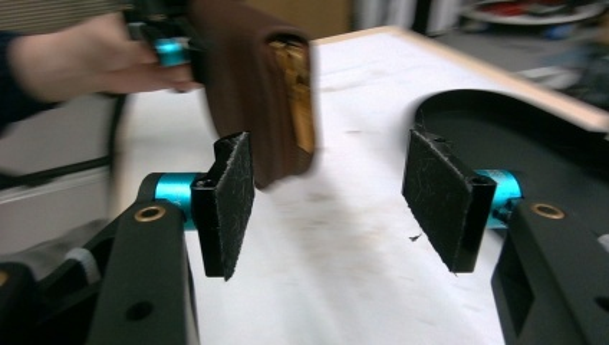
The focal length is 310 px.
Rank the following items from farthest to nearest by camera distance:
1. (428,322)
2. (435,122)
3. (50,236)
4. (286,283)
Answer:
(50,236) > (435,122) > (286,283) > (428,322)

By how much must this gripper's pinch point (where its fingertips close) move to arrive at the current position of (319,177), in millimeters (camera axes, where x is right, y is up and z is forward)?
(7, 1, 205)

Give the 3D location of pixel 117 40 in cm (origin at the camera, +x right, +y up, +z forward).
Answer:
(-14.4, 10.1, 23.8)

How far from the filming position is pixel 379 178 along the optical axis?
0.309 m

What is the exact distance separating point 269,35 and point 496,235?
0.780ft

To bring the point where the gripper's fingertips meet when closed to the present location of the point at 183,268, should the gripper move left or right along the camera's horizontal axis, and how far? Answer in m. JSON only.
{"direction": "left", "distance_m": 0.031}

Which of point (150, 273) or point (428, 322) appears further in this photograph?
point (428, 322)

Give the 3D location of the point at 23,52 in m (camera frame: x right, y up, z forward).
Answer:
(-0.269, 0.115, 0.297)

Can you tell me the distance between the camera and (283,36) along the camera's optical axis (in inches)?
4.50

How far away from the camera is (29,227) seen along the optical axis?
1.162m

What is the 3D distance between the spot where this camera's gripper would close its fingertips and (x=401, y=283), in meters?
0.147

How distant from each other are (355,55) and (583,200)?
40.2 cm

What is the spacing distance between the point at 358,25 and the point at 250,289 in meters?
2.077

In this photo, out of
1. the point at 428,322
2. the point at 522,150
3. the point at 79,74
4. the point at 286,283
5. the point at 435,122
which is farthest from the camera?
the point at 435,122

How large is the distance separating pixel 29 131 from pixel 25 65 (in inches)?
73.67

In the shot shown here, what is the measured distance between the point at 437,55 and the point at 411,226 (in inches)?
15.71

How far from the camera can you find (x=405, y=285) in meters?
0.223

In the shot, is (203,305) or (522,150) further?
(522,150)

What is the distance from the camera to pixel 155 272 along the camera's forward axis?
5.6 cm

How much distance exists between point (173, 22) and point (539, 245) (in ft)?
0.660

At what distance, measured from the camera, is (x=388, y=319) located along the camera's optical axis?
0.674ft

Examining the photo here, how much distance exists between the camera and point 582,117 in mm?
376

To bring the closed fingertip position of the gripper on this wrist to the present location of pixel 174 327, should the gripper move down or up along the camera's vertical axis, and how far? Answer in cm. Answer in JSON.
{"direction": "down", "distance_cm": 1.7}

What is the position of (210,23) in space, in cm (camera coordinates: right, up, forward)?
(-4.7, 7.4, 15.5)

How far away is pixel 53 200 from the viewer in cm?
126.7

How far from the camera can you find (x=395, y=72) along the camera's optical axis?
0.496 meters

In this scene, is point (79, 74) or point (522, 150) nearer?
point (79, 74)
